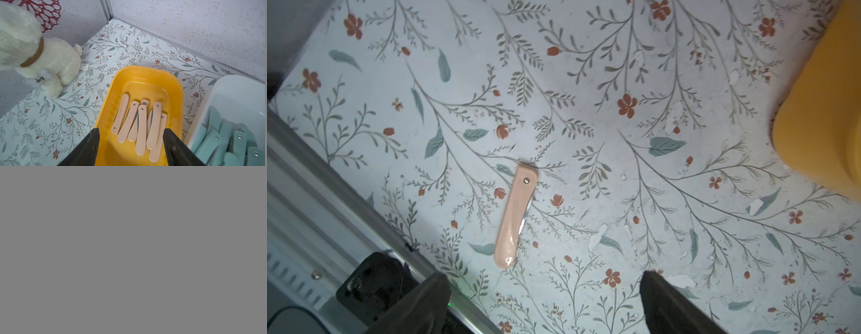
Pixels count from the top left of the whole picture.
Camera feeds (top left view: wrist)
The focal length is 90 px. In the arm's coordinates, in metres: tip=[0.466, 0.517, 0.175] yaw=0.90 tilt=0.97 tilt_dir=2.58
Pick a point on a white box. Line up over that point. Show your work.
White box: at (236, 89)
Spot straight below the gripper: (140, 134)
Offset right in the picture ≈ 0.226 m
Offset up in the picture ≈ 0.089 m
Picture right, in the arm's axes = (cos(yaw), sin(yaw)) = (cos(0.90), sin(0.90)) = (0.622, 0.783)
Picture up, in the arm's axes = (-sin(yaw), cos(yaw)) = (-0.783, 0.622)
Move = offset right × picture right + offset up × picture up = 0.226 × (0.622, 0.783) + 0.089 × (-0.783, 0.622) = (0.071, 0.232) m
New position = tip + move = (0.466, 0.517) + (0.071, 0.232) = (0.537, 0.749) m
Distance to move = √(0.071² + 0.232²) = 0.243 m
Already lined up (within 0.02 m)? 0.243 ≥ 0.02, so no
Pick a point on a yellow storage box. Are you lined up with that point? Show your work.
Yellow storage box: at (143, 68)
Spot straight below the gripper: (140, 134)
Offset right in the picture ≈ 0.015 m
Offset up in the picture ≈ 0.137 m
Picture right, in the arm's axes = (cos(yaw), sin(yaw)) = (cos(0.90), sin(0.90)) = (0.622, 0.783)
Picture up, in the arm's axes = (-sin(yaw), cos(yaw)) = (-0.783, 0.622)
Move = offset right × picture right + offset up × picture up = 0.015 × (0.622, 0.783) + 0.137 × (-0.783, 0.622) = (-0.098, 0.097) m
New position = tip + move = (0.466, 0.517) + (-0.098, 0.097) = (0.368, 0.614) m
Distance to move = √((-0.098)² + 0.097²) = 0.138 m
Lined up (within 0.02 m)? 0.138 ≥ 0.02, so no
